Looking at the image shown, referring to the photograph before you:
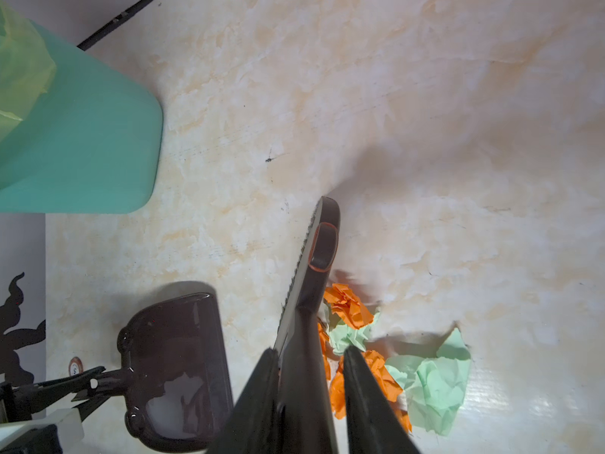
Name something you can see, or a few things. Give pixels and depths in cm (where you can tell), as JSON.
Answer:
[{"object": "brush", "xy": [321, 243]}, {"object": "scraps", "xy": [441, 377], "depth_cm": 22.5}]

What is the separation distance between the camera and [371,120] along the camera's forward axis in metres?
0.25

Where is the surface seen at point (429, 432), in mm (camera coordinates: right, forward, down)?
(112, 228, 168)

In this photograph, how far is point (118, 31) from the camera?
1.448 ft

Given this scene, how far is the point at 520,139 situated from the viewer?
0.20 m

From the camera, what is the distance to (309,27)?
28.4cm

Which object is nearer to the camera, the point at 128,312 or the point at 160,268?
the point at 160,268

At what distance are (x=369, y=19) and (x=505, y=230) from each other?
232 mm

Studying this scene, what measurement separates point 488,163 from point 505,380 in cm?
16.6

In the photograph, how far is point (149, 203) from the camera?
0.40m

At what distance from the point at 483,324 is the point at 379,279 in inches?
3.52

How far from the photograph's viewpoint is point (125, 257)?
1.371ft

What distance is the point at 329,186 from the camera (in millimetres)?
271

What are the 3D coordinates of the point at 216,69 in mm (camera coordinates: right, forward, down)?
(-116, 343, -201)

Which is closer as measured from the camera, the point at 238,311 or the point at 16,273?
the point at 238,311

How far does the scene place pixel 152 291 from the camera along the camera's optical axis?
38.9cm

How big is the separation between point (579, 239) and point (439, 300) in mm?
108

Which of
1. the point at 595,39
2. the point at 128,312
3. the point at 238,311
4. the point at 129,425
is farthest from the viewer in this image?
the point at 128,312
